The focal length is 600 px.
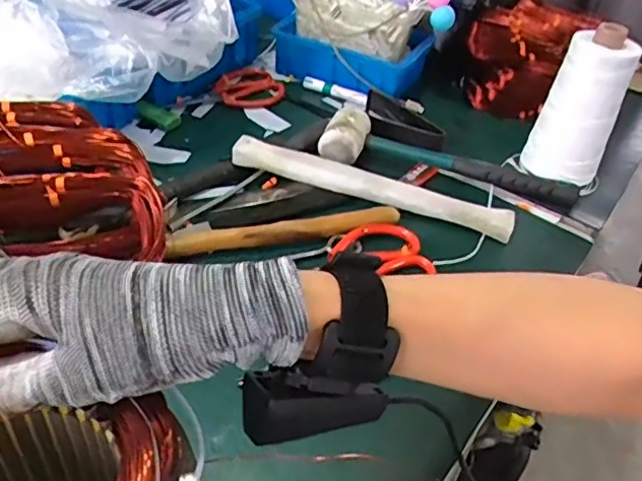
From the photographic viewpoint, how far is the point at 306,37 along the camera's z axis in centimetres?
77.3

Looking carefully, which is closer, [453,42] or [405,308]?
[405,308]

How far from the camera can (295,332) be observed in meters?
0.24

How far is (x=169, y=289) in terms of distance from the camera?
0.24 m

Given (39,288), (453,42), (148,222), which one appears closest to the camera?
(39,288)

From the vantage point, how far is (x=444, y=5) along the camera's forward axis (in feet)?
2.43

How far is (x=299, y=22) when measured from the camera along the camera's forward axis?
77.0 cm

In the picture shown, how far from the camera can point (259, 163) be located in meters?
0.62

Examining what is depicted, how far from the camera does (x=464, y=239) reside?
1.962 feet

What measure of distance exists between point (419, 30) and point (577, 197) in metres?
0.31

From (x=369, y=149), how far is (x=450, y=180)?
0.10 metres

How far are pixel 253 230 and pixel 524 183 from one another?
302 mm

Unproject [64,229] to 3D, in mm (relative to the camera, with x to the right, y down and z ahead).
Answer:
(-235, -10, 548)

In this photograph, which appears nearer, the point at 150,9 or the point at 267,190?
the point at 267,190

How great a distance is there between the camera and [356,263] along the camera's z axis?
261 mm

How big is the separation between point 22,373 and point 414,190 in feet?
1.45

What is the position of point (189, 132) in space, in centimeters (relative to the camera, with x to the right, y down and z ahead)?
(-15.7, -12.9, 71.2)

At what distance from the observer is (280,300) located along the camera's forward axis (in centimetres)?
24.0

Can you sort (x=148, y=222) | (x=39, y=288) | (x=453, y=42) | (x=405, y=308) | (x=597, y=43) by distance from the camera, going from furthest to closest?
(x=453, y=42), (x=597, y=43), (x=148, y=222), (x=405, y=308), (x=39, y=288)

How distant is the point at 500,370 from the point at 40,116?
471mm

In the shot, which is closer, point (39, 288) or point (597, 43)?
point (39, 288)

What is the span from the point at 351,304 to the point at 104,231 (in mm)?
385

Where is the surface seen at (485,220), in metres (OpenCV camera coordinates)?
(0.162, -0.020, 0.589)
